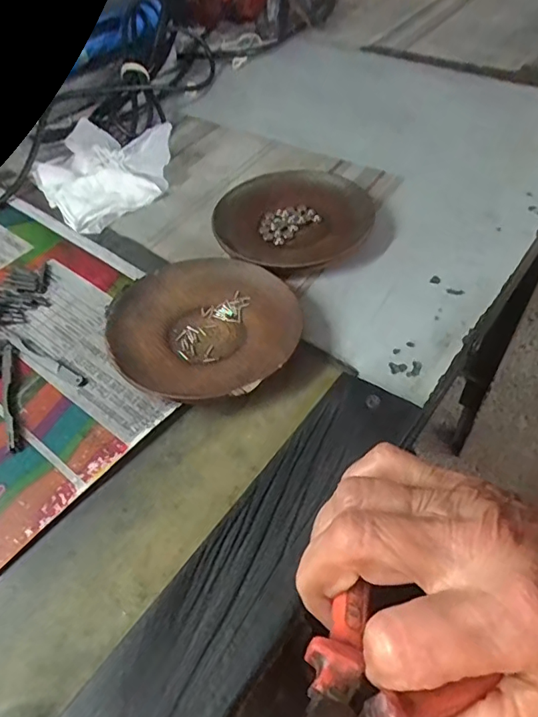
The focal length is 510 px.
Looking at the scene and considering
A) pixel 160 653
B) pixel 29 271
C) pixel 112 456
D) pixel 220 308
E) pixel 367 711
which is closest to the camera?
pixel 367 711

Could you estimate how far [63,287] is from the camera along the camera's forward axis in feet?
1.18

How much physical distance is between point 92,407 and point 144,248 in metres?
0.15

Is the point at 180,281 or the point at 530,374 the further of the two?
the point at 530,374

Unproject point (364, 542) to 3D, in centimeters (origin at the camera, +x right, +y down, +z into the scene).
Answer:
(3.0, 5.8, 16.2)

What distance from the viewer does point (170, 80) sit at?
54.4 centimetres

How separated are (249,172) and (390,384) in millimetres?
244

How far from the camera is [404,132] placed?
0.47m

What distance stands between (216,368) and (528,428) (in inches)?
35.56

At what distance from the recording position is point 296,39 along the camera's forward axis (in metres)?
0.64

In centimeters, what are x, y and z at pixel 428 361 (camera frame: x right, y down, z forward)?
(9.5, 0.2, 30.4)

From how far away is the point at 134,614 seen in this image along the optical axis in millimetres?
223

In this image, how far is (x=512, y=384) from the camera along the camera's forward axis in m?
1.09

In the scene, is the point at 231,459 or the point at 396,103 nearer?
the point at 231,459

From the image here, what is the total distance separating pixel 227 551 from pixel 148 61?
49.8 cm

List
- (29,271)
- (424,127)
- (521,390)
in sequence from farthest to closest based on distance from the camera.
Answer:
(521,390)
(424,127)
(29,271)

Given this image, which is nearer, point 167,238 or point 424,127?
point 167,238

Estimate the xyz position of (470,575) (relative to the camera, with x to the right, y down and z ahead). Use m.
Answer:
(0.061, 0.066, 0.156)

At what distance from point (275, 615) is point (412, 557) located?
0.08m

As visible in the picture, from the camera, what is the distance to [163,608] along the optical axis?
214mm

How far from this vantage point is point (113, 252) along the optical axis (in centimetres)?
38.6

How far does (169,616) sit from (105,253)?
10.48 inches

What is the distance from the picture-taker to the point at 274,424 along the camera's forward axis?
280mm
